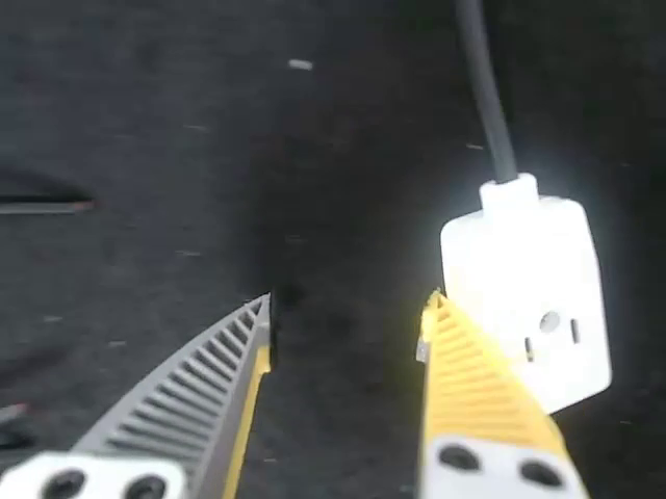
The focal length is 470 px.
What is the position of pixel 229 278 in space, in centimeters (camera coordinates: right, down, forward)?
(-2.4, 0.9, 12.5)

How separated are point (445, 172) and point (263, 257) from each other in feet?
0.169

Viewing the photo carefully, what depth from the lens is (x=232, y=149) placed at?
0.117 metres

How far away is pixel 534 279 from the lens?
10.4 centimetres

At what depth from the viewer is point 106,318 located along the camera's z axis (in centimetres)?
12.8

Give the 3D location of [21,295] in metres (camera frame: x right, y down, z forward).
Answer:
(-0.080, 0.014, 0.126)

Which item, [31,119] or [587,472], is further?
[587,472]

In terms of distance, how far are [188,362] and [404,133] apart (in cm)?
7.3

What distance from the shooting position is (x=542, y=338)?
0.353 ft

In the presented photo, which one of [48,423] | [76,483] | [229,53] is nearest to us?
[76,483]

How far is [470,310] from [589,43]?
0.227ft

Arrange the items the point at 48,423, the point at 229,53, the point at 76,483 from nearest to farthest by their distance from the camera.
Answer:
the point at 76,483
the point at 229,53
the point at 48,423

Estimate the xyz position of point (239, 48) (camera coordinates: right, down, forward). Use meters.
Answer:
(-0.019, -0.046, 0.111)

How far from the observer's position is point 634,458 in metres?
0.143

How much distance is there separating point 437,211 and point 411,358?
0.042 meters

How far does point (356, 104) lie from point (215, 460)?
82 mm

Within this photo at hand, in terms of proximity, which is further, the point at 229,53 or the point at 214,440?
the point at 229,53

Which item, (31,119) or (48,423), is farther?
(48,423)

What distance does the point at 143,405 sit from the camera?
86 millimetres

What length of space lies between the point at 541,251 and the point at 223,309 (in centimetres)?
8.0

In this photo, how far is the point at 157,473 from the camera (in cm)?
7.0

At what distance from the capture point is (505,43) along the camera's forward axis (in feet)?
0.367

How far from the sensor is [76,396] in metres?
0.134
